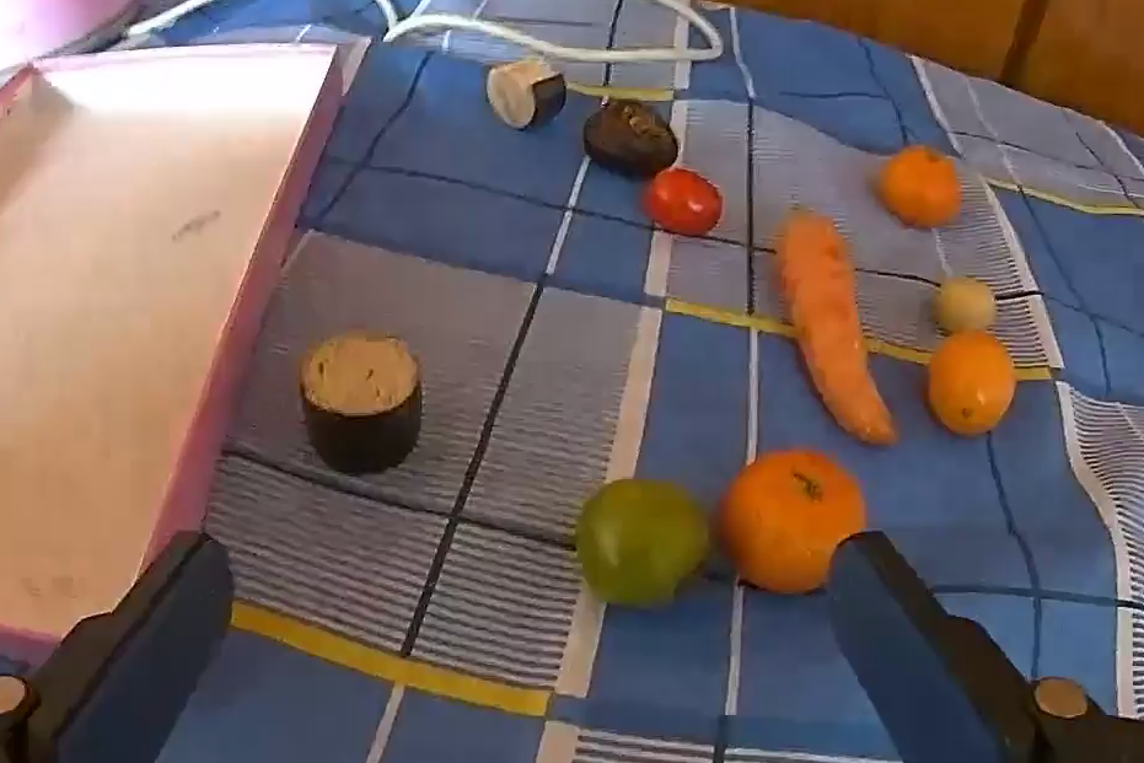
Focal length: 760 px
If the robot picked up the small pale fruit seen at (962, 307), it would carry it to the dark round stub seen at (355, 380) by moving it to the left in the frame.
In distance from the camera, the green fruit seen at (642, 530) compared with the small pale fruit seen at (962, 307) is closer.
If the robot picked up the green fruit seen at (642, 530), it would carry it to the dark round stub by moving it to the left in the frame.
